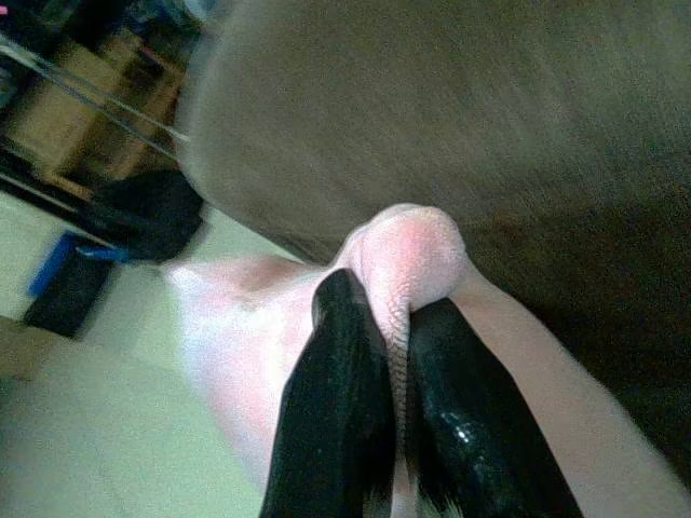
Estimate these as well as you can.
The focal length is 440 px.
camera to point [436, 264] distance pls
It's about 7.7 cm away.
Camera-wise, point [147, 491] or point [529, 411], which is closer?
Point [529, 411] sits closer.
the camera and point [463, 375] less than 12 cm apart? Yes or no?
Yes.
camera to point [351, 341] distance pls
Around 6.9 cm.
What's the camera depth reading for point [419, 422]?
I'd estimate 6.5 cm.
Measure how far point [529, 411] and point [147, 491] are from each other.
I get 104.1 cm.
